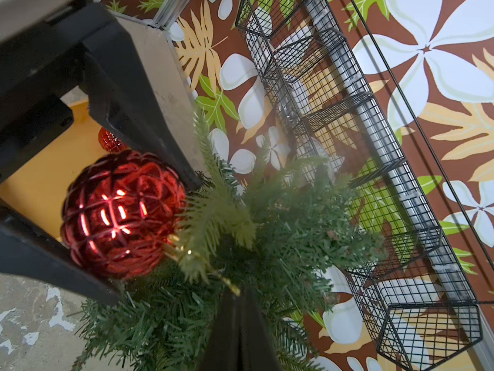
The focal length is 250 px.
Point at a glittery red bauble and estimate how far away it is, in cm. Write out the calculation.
Pixel: (124, 201)
Edge pixels: (67, 192), (172, 232)
Span in pixels = sqrt((172 - 67)^2 + (232 - 192)^2) = 112 px
Physical span ≈ 4.4 cm
Distance from the camera = focal length * physical span / span in pixels = 250 * 4.4 / 112 = 9.8 cm
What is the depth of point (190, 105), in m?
0.708
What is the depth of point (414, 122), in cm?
42.3
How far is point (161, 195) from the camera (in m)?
0.107
